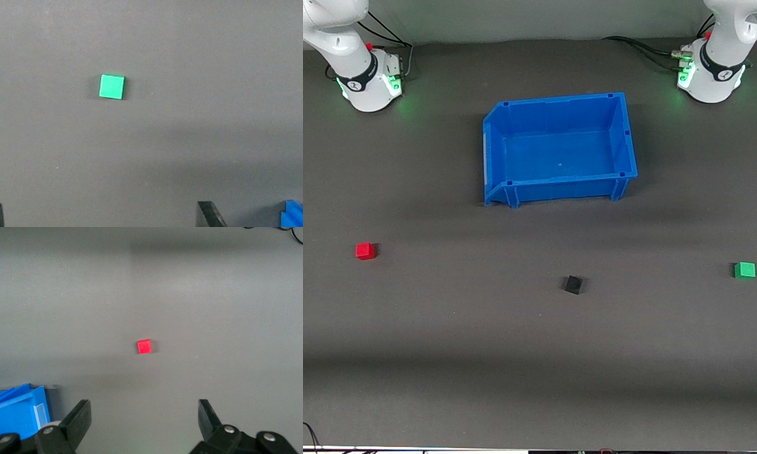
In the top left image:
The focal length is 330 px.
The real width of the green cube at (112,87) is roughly 4 cm.
